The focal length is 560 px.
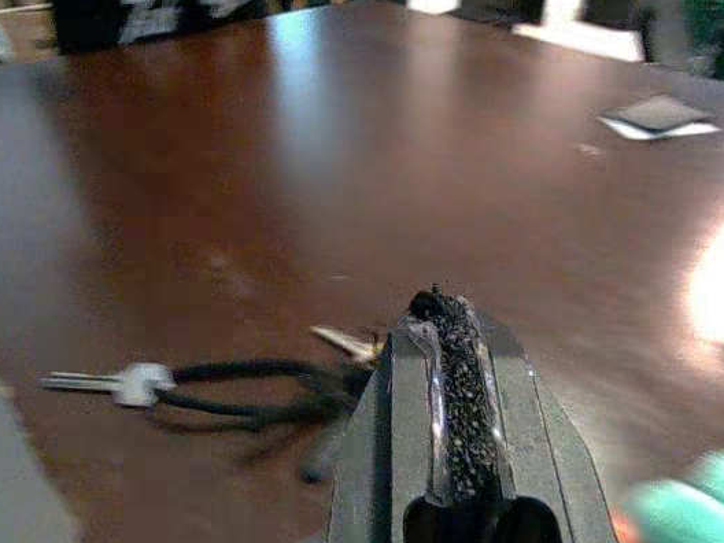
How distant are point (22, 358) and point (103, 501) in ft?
0.278

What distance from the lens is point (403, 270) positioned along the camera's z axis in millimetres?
282

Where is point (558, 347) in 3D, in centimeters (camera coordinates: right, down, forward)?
(8.7, 3.4, 24.0)

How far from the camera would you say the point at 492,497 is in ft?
0.225

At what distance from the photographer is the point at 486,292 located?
26.9 cm

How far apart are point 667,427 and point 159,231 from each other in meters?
0.265

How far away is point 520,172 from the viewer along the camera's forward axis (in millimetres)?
370

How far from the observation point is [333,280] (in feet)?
0.905

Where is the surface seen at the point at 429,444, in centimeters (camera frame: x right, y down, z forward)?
(0.9, 2.3, 7.4)

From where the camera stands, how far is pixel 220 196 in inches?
13.43

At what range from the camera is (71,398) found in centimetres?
21.8

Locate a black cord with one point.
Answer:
(243,391)

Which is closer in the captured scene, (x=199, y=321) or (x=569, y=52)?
(x=199, y=321)

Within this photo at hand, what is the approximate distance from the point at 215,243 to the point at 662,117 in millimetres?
374

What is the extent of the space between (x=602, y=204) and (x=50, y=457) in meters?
0.312

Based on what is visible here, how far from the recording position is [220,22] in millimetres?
740

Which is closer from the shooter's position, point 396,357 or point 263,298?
point 396,357

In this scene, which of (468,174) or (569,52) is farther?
(569,52)
